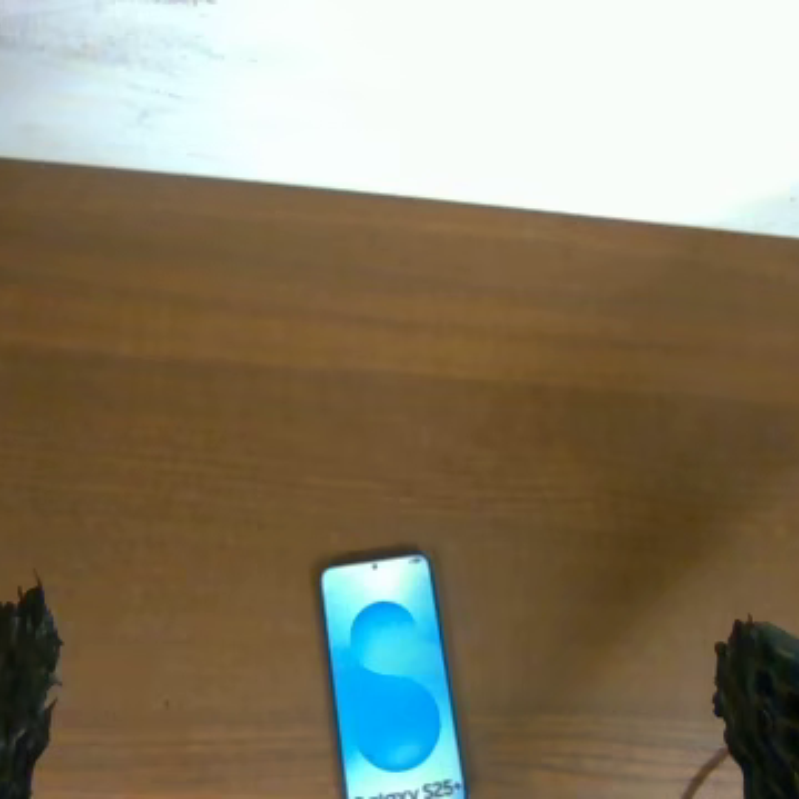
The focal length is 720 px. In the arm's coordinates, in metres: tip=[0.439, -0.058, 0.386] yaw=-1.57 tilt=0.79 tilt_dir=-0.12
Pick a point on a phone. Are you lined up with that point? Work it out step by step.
Phone: at (396, 731)
Where the gripper would land if lowered vertically: (319, 647)
Offset right in the picture ≈ 0.050 m
Offset up in the picture ≈ -0.050 m
Picture right, in the arm's axes = (cos(yaw), sin(yaw)) = (cos(-1.57), sin(-1.57)) = (0.001, -1.000)
Picture up, in the arm's axes = (-sin(yaw), cos(yaw)) = (1.000, 0.001)
Move = offset right × picture right + offset up × picture up = 0.050 × (0.001, -1.000) + (-0.050) × (1.000, 0.001) = (-0.050, -0.050) m
Target = tip + move = (0.439, -0.058) + (-0.050, -0.050) = (0.389, -0.108) m
Length of the move = √((-0.050)² + (-0.050)²) = 0.071 m
Lined up (within 0.02 m)? 0.071 ≥ 0.02, so no
